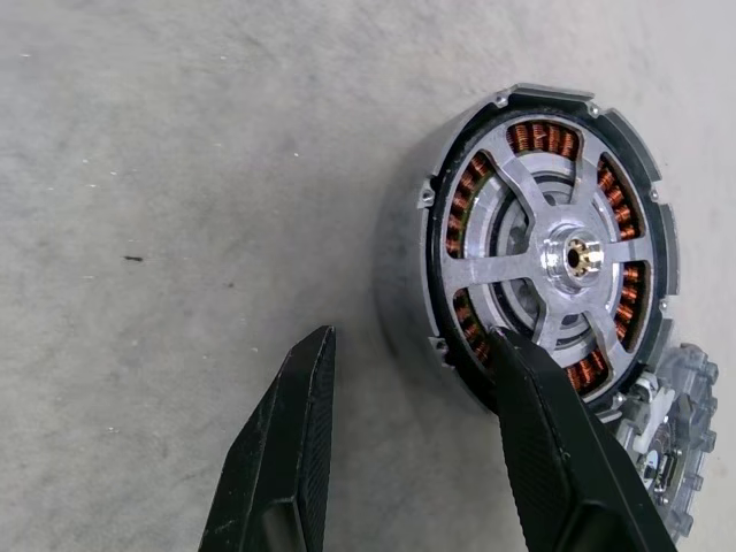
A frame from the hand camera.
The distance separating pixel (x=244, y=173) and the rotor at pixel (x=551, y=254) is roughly 7.0 centimetres.
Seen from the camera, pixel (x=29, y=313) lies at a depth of 8.1 centimetres.
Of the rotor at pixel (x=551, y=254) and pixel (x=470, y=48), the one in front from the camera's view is the rotor at pixel (x=551, y=254).
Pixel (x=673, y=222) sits 12.0 centimetres from the camera.
